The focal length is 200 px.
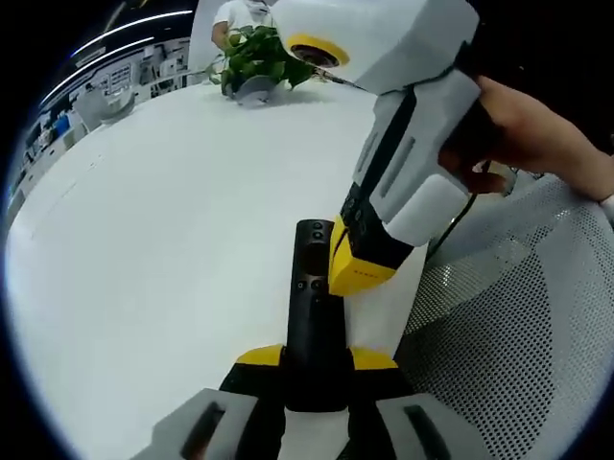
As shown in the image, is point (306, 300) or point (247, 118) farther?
point (247, 118)

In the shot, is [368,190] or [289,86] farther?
[289,86]

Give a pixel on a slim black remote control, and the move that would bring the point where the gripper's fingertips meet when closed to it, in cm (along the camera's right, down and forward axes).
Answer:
(312,306), offset (-0.1, -1.5, -0.9)

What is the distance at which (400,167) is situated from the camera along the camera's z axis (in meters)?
0.064

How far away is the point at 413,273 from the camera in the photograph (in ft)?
0.588

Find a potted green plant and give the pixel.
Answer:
(258, 61)

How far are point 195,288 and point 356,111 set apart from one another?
2.163 ft

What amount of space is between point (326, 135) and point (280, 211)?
23.5 centimetres

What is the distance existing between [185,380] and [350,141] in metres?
0.419

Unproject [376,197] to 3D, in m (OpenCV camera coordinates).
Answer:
(0.023, -0.019, 0.076)

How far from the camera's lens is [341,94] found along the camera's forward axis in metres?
0.725

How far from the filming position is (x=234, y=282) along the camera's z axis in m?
0.143

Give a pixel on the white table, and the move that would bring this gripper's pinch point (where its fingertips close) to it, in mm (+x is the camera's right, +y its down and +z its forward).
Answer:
(162,219), offset (-154, -77, 35)

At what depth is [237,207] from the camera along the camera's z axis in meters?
0.189

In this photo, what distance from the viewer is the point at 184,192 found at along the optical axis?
0.186 m

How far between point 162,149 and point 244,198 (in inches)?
8.36

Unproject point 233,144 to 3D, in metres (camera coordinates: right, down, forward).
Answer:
(-0.130, -0.157, 0.265)

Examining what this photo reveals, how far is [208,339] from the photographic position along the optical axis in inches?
4.43

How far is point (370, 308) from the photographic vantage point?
151mm

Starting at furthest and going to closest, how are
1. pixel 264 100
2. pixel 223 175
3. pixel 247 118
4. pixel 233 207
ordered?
1. pixel 264 100
2. pixel 247 118
3. pixel 223 175
4. pixel 233 207

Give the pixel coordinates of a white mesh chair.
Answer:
(523, 316)
